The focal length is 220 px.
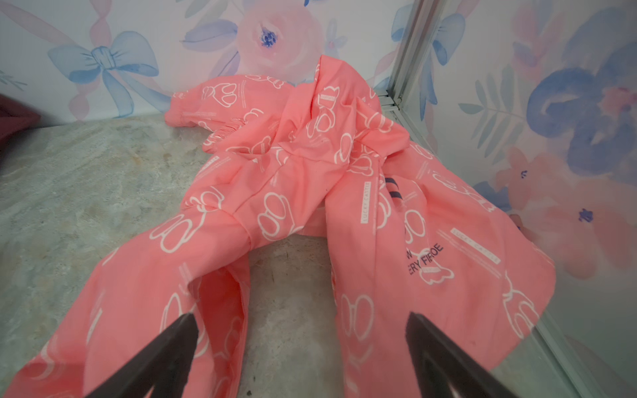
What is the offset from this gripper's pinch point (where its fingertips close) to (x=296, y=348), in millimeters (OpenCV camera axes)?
(-5, 80, 112)

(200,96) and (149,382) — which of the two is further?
(200,96)

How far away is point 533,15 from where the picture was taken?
24.2 cm

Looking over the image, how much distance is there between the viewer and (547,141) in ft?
0.806

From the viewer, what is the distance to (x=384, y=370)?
0.134 metres

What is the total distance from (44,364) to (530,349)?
1.380ft

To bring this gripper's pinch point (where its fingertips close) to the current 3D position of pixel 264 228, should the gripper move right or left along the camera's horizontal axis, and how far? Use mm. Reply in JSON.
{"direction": "left", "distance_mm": 30}

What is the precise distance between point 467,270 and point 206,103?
0.381 metres

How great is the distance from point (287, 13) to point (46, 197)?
416 millimetres

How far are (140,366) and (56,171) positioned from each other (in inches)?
15.84

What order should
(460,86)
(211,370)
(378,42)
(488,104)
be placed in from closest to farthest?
1. (211,370)
2. (488,104)
3. (460,86)
4. (378,42)

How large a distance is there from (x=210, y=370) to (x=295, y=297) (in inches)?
4.16

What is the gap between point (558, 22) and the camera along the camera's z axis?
224 millimetres

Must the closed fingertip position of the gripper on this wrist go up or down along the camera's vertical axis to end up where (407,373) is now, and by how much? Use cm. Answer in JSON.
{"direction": "down", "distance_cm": 4.6}

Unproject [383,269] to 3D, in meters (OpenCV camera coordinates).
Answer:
(0.059, 0.049, 0.163)

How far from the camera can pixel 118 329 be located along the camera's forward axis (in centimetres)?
13.8

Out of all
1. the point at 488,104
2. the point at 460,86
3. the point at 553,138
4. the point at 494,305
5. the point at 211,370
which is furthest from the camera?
the point at 460,86

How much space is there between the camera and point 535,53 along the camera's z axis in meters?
0.245

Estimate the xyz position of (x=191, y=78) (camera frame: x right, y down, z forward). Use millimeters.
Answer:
(-194, -195, 388)

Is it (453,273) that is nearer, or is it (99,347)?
(99,347)

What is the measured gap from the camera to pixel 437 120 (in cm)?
39.6

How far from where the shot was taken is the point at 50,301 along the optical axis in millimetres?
225

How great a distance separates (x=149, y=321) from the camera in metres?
0.137

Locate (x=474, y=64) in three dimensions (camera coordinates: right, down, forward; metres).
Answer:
(0.242, -0.176, 0.313)

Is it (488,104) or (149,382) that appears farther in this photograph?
(488,104)

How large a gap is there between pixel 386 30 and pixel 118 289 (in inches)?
19.39

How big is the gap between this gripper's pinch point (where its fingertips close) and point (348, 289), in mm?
82
